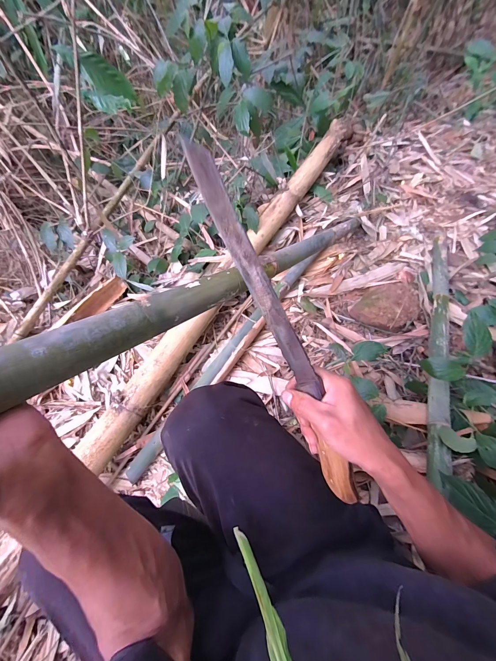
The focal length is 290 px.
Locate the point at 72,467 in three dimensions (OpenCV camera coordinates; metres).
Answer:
(-0.121, 0.095, 0.197)

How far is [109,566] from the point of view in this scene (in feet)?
0.688

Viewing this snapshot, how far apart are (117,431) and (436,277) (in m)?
1.006

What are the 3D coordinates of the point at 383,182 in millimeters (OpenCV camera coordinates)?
(590, -646, 1240)

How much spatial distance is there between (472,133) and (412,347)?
1.508 m

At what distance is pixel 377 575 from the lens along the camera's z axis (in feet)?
0.947

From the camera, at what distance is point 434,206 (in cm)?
116.6

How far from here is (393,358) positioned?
0.765 m

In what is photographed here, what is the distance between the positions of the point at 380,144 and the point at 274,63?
0.672m

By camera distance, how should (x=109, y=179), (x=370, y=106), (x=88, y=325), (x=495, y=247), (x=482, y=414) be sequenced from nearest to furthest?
(x=88, y=325) < (x=482, y=414) < (x=495, y=247) < (x=109, y=179) < (x=370, y=106)

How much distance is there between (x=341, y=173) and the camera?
4.117 ft

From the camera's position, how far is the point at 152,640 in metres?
0.241

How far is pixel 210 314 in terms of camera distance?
822 millimetres

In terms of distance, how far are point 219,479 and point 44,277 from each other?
118.2 centimetres

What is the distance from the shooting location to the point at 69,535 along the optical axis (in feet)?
0.609

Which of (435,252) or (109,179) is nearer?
(435,252)

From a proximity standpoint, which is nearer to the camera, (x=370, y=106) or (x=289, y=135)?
(x=289, y=135)

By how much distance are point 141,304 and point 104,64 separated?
35.65 inches

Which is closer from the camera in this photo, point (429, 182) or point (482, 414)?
point (482, 414)

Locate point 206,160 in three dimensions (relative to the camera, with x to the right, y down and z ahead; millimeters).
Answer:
(-45, -184, 309)

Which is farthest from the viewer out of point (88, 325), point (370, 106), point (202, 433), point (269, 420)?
point (370, 106)

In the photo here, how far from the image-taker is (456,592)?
0.230m

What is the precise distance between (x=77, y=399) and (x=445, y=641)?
0.947 metres
